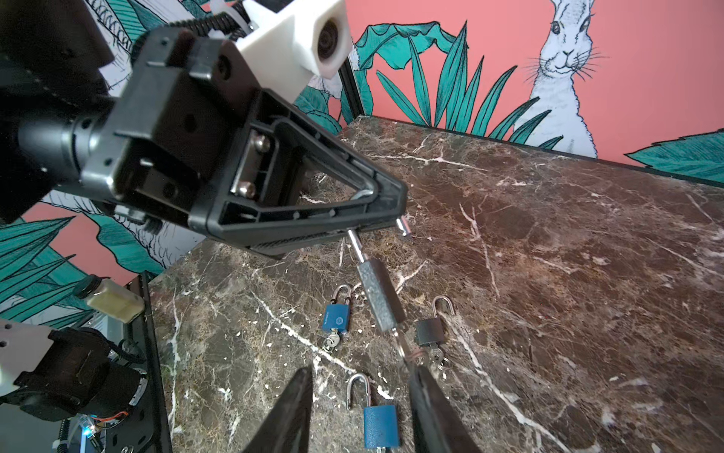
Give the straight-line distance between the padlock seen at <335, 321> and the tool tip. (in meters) 0.275
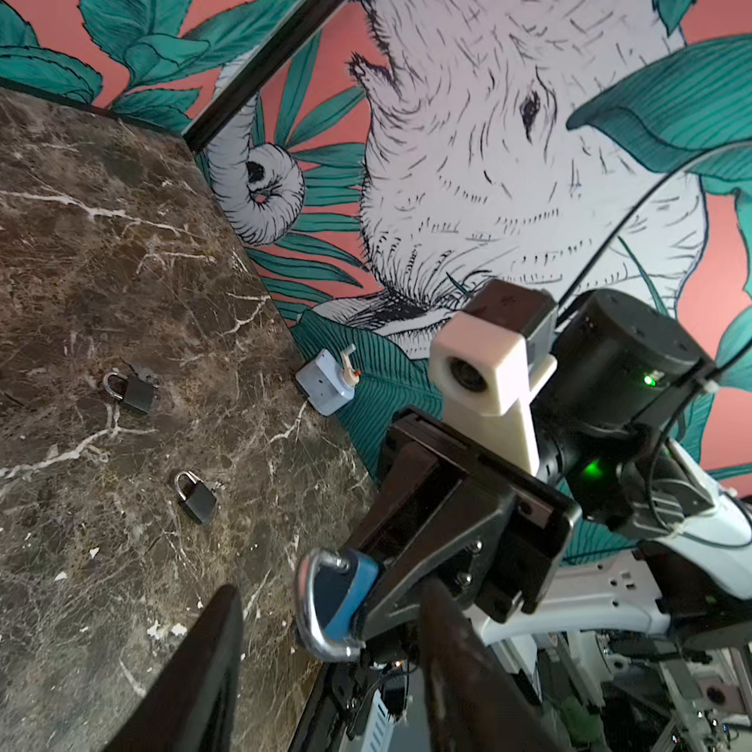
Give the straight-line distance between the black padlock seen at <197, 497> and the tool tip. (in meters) 0.368
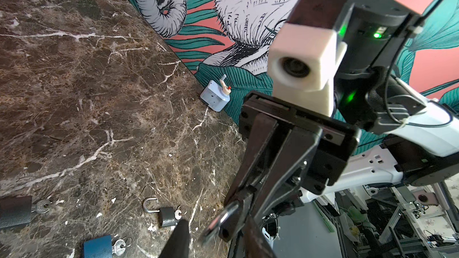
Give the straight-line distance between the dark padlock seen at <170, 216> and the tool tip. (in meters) 0.300
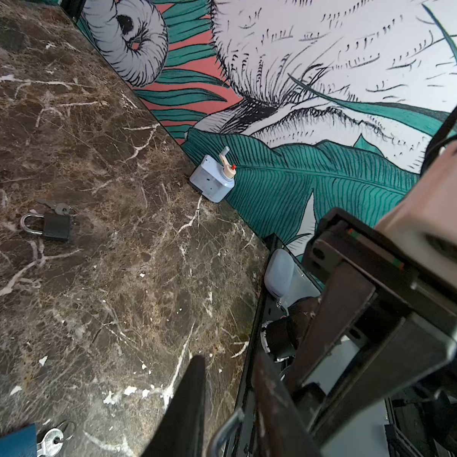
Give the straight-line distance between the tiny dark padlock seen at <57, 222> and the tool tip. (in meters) 0.314
